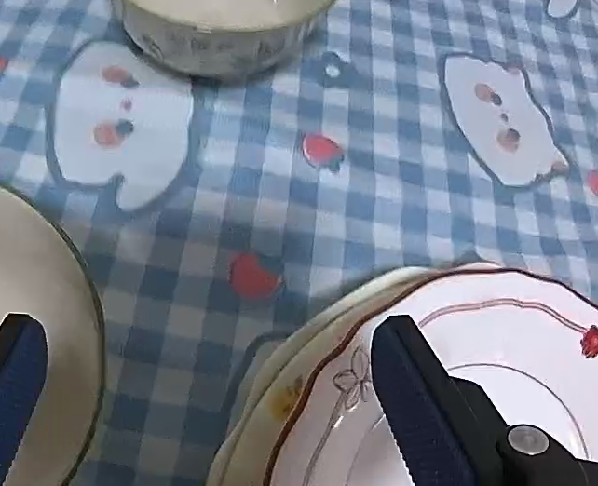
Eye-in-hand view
i need the depth for the point at x=261, y=116
Options: 19.1 centimeters | 29.2 centimeters

29.2 centimeters

What's the depth to the point at x=28, y=151?
Options: 47.7 centimeters | 25.7 centimeters

25.7 centimeters

Who is nearer to the camera, the point at x=38, y=17 or the point at x=66, y=208?
Options: the point at x=66, y=208 | the point at x=38, y=17

the point at x=66, y=208

In this picture, how far from the camera is the point at x=118, y=86?
Options: 14.7 centimeters | 7.7 centimeters | 53.7 centimeters | 28.1 centimeters

28.1 centimeters

Work out which of the point at x=74, y=356 and the point at x=229, y=166 is closer to the camera.
Options: the point at x=229, y=166 | the point at x=74, y=356

the point at x=74, y=356

How distant is the point at x=261, y=116 from the point at x=229, y=166?
Options: 3.4 centimeters | 2.4 centimeters

3.4 centimeters

